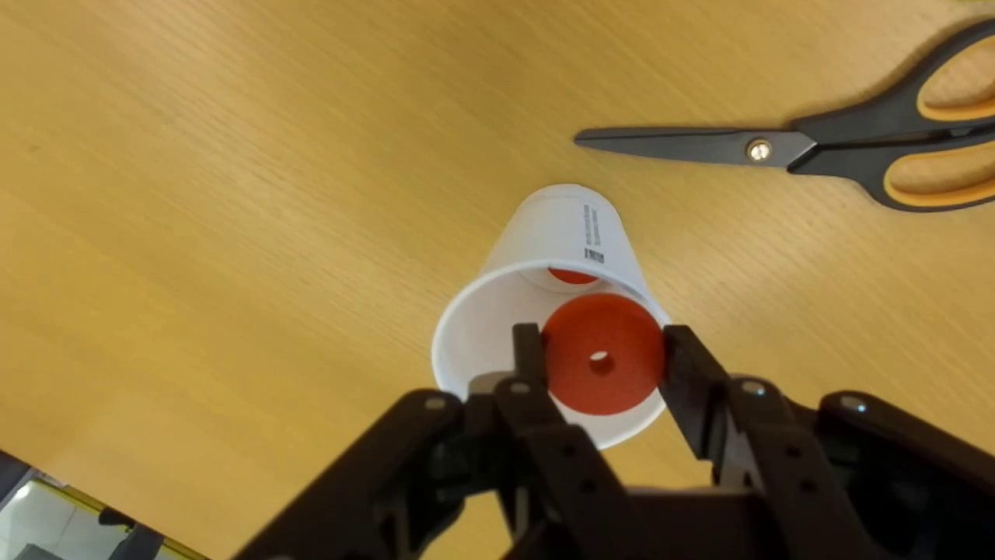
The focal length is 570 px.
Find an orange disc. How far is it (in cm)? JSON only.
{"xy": [602, 337], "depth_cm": 16.8}
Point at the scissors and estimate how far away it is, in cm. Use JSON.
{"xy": [848, 142], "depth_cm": 24.9}
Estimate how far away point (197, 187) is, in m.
0.32
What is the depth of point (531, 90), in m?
0.27
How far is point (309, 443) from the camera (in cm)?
41.1
